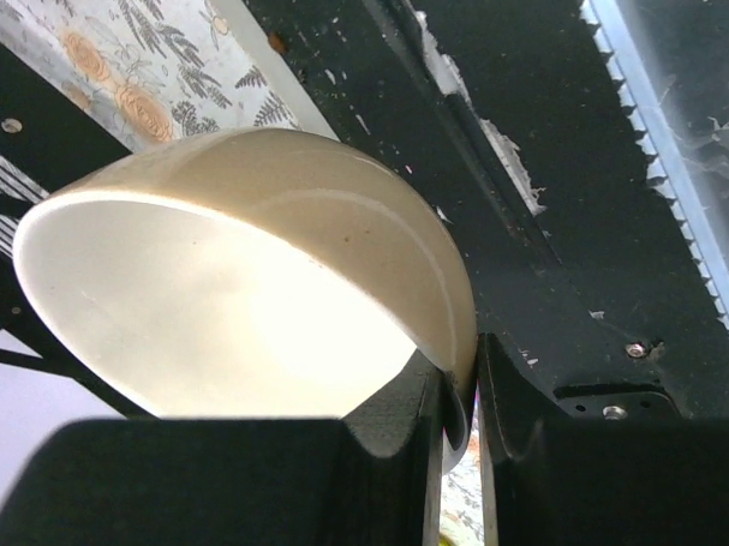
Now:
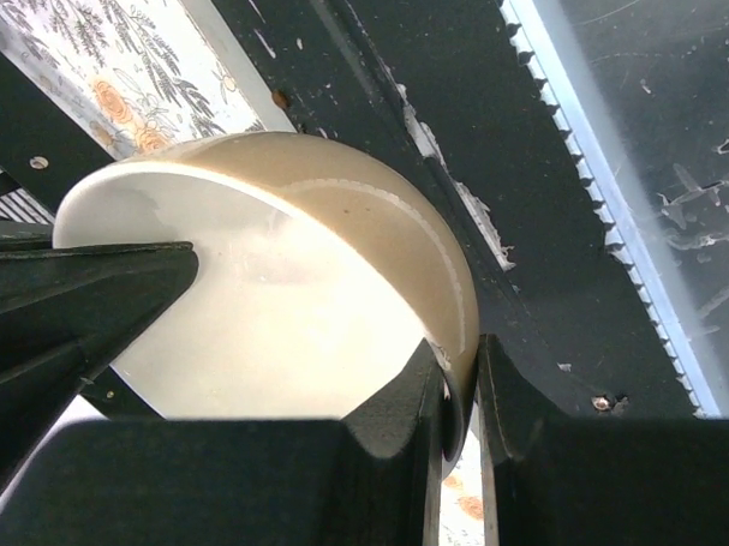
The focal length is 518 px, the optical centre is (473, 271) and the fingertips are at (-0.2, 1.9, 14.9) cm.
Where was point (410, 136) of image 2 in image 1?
[429, 72]
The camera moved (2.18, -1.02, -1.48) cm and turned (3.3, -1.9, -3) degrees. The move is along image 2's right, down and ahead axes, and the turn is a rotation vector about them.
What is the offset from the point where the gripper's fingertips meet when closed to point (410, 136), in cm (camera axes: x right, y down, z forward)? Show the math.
Same point in image 1: (429, 72)
Lens distortion: small
Corrected for the turn = (429, 72) rotated by (-3.3, 1.9, 3) degrees = (456, 104)
Disparity in x = 456 - 410 = 46 px
Pixels from centre = 456 - 473 = -17 px
Depth = (focal length * move right - pixels from centre * move ahead) / disparity = (518 * 2.18 - (-17) * (-1.48)) / 46 = (1129.24 - 25.16) / 46 = 1104.08 / 46 = 24.0 cm
Right of the camera = (x - centre x) * depth / focal length = (410 - 473) * 24.0 / 518 = -2.9 cm
Down from the camera = (y - centre y) * depth / focal length = (136 - 271) * 24.0 / 518 = -6.3 cm
Offset = (right, down, depth) - fingertips = (-2.9, -6.3, 24.0) - (-0.2, 1.9, 14.9) = (-2.7, -8.2, 9.1) cm
If I closed now, would that point be between the fingertips? no
